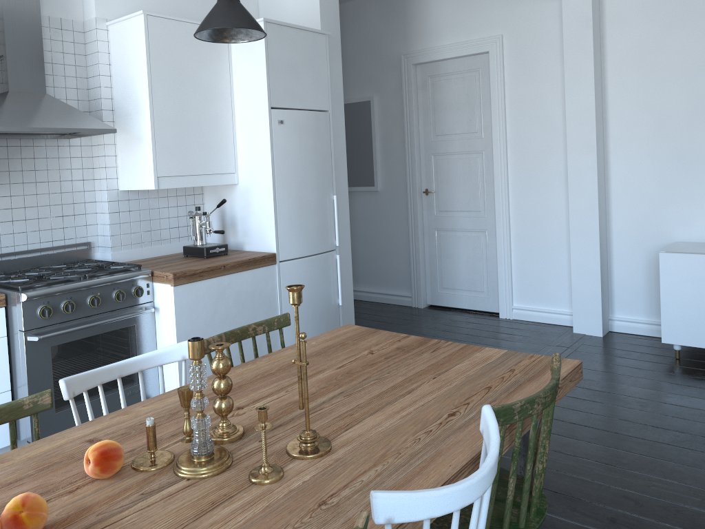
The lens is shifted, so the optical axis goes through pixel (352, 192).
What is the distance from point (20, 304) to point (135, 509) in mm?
1933

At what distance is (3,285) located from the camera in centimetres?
301

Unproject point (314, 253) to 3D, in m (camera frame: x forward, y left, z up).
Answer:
(4.15, 0.26, -0.42)

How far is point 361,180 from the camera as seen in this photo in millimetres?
6248

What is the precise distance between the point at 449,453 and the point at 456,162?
4.35 meters

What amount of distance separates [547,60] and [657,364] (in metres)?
2.46

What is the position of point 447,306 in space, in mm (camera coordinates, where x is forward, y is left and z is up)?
(6002, -937, -1135)

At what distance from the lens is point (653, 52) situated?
14.8 feet

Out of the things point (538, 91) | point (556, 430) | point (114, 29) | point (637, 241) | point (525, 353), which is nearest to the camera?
point (525, 353)

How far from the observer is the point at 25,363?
2.86 m

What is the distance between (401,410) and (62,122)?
2427mm

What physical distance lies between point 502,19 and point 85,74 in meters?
3.38

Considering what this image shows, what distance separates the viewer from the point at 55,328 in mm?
2970

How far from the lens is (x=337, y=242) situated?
432 centimetres

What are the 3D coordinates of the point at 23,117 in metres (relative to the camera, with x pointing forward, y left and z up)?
(3.07, 1.67, 0.38)

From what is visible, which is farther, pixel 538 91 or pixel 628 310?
pixel 538 91

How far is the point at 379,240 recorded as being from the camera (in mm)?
6186

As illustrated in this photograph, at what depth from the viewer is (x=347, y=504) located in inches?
49.1

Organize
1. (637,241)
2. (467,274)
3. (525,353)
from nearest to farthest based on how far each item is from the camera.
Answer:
1. (525,353)
2. (637,241)
3. (467,274)

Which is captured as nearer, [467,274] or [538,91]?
[538,91]

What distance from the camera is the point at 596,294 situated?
15.4 feet

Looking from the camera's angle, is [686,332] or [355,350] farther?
[686,332]

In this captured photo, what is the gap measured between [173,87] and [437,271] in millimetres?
3202
